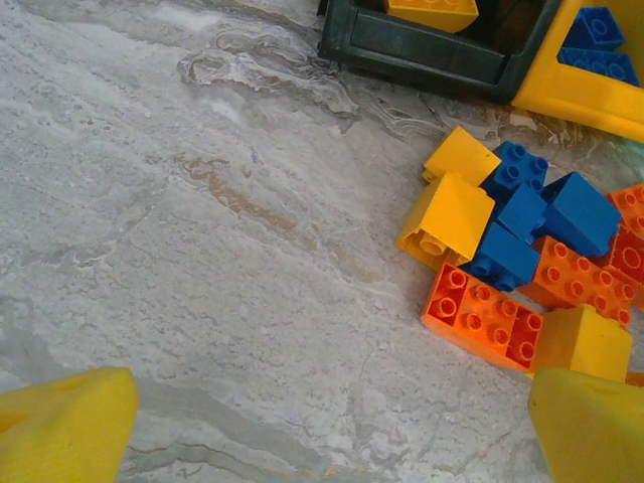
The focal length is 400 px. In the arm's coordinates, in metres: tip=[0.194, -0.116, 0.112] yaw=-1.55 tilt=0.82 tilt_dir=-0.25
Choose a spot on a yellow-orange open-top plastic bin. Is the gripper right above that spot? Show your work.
Yellow-orange open-top plastic bin: at (555, 90)
Spot straight below the gripper: (274, 384)
Gap right in the image ≈ 0.154 m
Gap up in the image ≈ 0.165 m
Image right, in the arm's axes = (cos(yaw), sin(yaw)) = (cos(-1.55), sin(-1.55)) = (0.021, -1.000)
Image up, in the arm's axes = (-sin(yaw), cos(yaw)) = (1.000, 0.021)
Move = gap right × image right + gap up × image up = 0.154 × (0.021, -1.000) + 0.165 × (1.000, 0.021) = (0.168, -0.151) m
Target = tip + move = (0.194, -0.116) + (0.168, -0.151) = (0.362, -0.267) m
Distance to move = √(0.168² + (-0.151)²) = 0.226 m
Lined up (within 0.02 m)? 0.226 ≥ 0.02, so no
